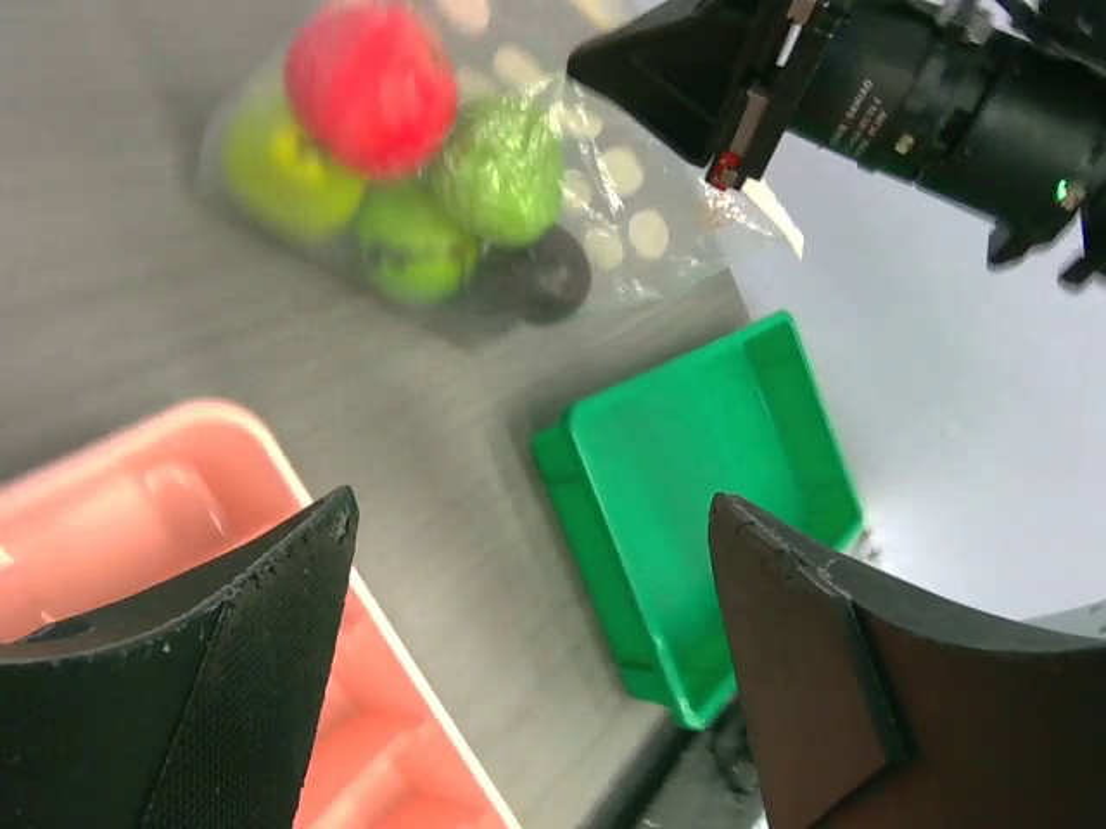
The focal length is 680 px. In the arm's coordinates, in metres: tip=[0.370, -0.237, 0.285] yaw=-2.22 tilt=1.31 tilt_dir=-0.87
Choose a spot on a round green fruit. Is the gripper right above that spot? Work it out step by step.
Round green fruit: pixel (502, 166)
Spot straight below the gripper: (206, 596)
Error right in the image ≈ 0.070 m
Error up in the image ≈ 0.207 m
Image right, in the arm's axes = (cos(yaw), sin(yaw)) = (cos(-2.22), sin(-2.22)) = (-0.605, -0.797)
Image up, in the arm's axes = (-sin(yaw), cos(yaw)) = (0.797, -0.605)
Move = error right · image right + error up · image up = 0.070 · (-0.605, -0.797) + 0.207 · (0.797, -0.605) = (0.123, -0.181) m
Target = tip + move = (0.370, -0.237) + (0.123, -0.181) = (0.493, -0.418) m
Distance to move = √(0.123² + (-0.181)²) = 0.219 m
Lined up (within 0.02 m)? 0.219 ≥ 0.02, so no
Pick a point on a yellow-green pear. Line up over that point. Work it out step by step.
Yellow-green pear: pixel (286, 173)
Spot straight below the gripper: (206, 596)
Error right in the image ≈ -0.018 m (as if seen from straight overhead; perspective puts the point's pixel right of the landing spot)
Error up in the image ≈ 0.194 m
Image right, in the arm's axes = (cos(yaw), sin(yaw)) = (cos(-2.22), sin(-2.22)) = (-0.605, -0.797)
Image up, in the arm's axes = (-sin(yaw), cos(yaw)) = (0.797, -0.605)
Move = error right · image right + error up · image up = -0.018 · (-0.605, -0.797) + 0.194 · (0.797, -0.605) = (0.166, -0.103) m
Target = tip + move = (0.370, -0.237) + (0.166, -0.103) = (0.536, -0.340) m
Distance to move = √(0.166² + (-0.103)²) = 0.195 m
Lined up already (within 0.02 m)? 0.195 ≥ 0.02, so no
